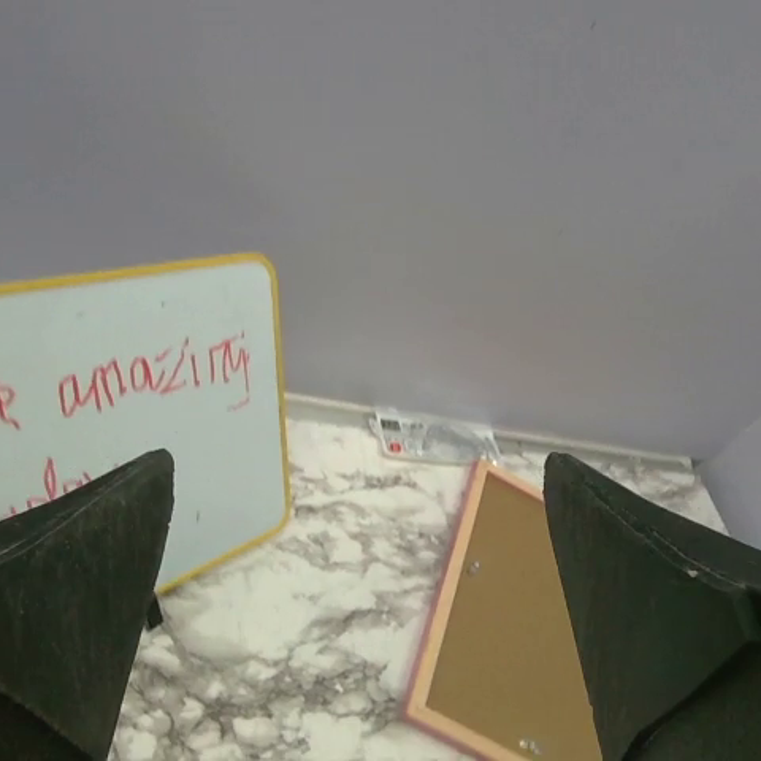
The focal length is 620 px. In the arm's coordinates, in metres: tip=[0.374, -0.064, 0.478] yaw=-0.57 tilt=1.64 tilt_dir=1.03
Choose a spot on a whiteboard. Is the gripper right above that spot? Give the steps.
Whiteboard: at (19, 389)
Where the gripper would land: below the image
Offset right in the image ≈ -0.149 m
Offset up in the image ≈ 0.199 m
Image right, in the arm's axes = (cos(yaw), sin(yaw)) = (cos(-0.57), sin(-0.57)) = (0.842, -0.540)
Image up, in the arm's axes = (-sin(yaw), cos(yaw)) = (0.540, 0.842)
Move = offset right × image right + offset up × image up = -0.149 × (0.842, -0.540) + 0.199 × (0.540, 0.842) = (-0.018, 0.248) m
Goal = tip + move = (0.374, -0.064) + (-0.018, 0.248) = (0.356, 0.184) m
Distance to move = √((-0.018)² + 0.248²) = 0.249 m
Lined up (within 0.02 m)? 0.249 ≥ 0.02, so no
